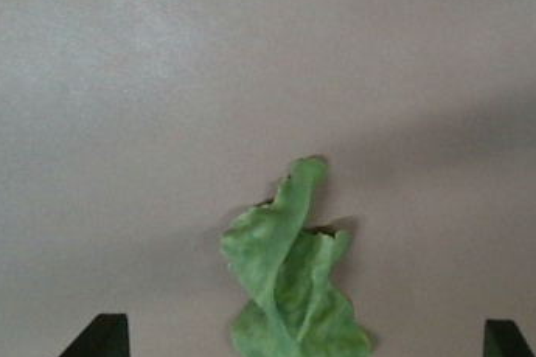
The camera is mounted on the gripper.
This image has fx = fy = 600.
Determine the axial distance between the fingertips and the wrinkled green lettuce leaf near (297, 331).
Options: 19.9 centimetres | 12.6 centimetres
12.6 centimetres

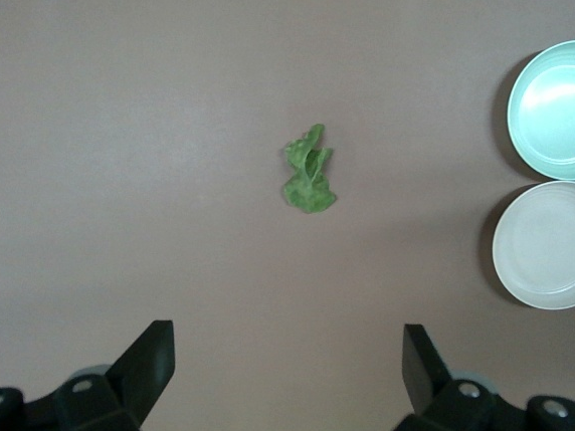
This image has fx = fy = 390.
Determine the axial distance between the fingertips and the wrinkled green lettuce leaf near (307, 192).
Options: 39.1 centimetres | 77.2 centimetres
39.1 centimetres

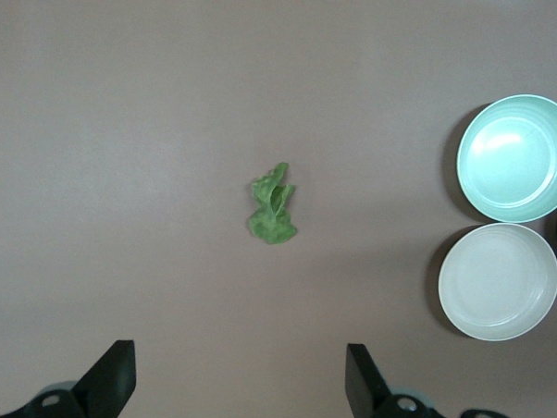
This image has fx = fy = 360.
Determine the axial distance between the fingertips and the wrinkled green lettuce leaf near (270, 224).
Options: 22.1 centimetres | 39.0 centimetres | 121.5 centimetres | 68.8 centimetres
39.0 centimetres

